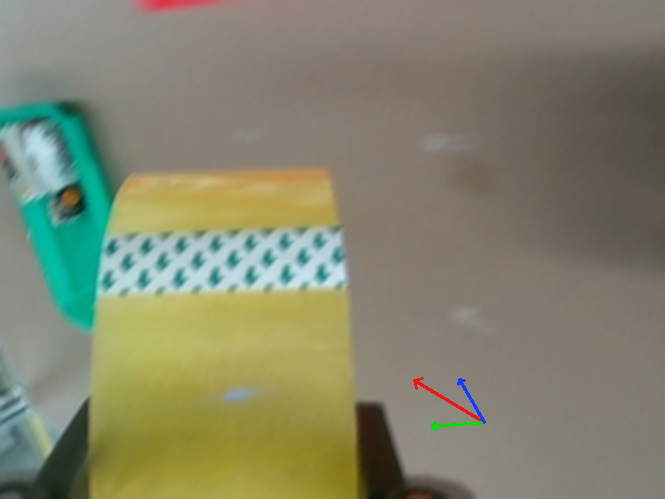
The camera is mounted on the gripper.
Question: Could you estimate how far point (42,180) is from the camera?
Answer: 89.3 centimetres.

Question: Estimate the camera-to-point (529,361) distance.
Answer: 50.1 centimetres.

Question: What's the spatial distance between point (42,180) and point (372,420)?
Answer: 84.2 centimetres.

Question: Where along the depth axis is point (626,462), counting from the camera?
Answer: 48.3 centimetres.

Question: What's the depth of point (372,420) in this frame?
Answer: 15.0 centimetres.

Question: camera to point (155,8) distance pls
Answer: 57.6 centimetres.

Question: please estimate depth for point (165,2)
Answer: 56.4 centimetres.

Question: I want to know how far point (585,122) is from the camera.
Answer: 39.0 centimetres.

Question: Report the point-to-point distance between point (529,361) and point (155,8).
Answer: 39.6 centimetres.

